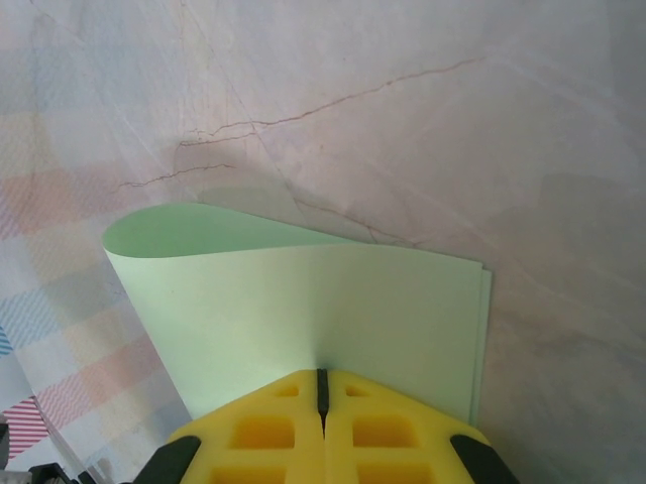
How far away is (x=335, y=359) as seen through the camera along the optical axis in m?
0.085

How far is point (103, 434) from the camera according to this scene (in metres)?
0.332

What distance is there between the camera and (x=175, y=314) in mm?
102

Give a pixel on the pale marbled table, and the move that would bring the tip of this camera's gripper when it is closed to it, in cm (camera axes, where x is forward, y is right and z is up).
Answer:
(454, 121), offset (-3.9, 1.7, 5.2)

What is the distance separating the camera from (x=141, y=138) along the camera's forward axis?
0.364 ft

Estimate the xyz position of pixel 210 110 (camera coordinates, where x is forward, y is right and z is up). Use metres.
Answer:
(0.087, -0.024, 0.029)

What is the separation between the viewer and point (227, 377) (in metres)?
0.108

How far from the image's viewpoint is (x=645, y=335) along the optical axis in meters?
0.048

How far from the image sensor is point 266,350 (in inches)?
3.72

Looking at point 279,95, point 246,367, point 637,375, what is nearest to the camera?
point 637,375

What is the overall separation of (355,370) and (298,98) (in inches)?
2.18

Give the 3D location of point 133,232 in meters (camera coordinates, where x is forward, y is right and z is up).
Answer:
(0.099, -0.046, 0.003)

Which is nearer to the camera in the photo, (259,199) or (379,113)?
(379,113)

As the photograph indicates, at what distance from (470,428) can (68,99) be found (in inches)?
6.04

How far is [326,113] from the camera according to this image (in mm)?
67

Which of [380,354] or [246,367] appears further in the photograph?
[246,367]

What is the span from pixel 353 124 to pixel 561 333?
0.142ft

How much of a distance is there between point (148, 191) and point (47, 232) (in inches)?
5.32
